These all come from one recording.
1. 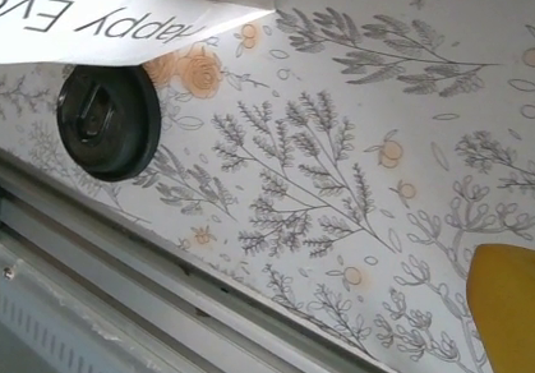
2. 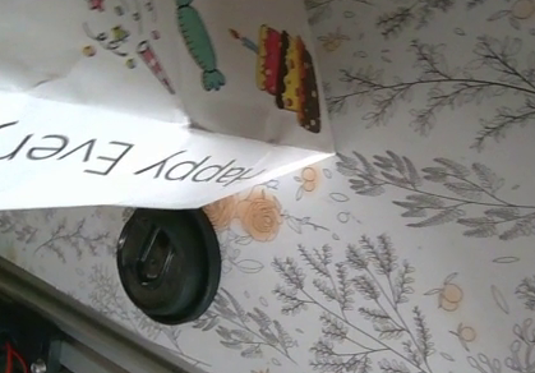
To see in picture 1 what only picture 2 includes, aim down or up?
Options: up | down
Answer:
up
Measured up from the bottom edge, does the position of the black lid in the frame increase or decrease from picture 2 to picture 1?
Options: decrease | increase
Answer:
increase
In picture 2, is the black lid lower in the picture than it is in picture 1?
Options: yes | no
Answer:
yes
